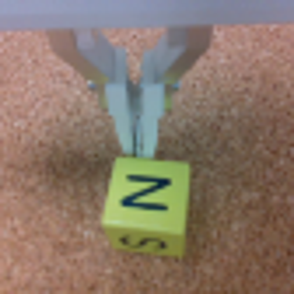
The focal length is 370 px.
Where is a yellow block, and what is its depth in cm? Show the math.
Position in the image: (145, 208)
Edges: (108, 202), (188, 209)
Apparent size = sqrt((188 - 108)^2 + (209 - 202)^2) = 80 px
True size: about 3.3 cm
Depth = focal length * true size / apparent size = 370 * 3.3 / 80 = 15.3 cm
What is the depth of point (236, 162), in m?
0.202
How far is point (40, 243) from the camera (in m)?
0.185
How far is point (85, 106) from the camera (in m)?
0.230
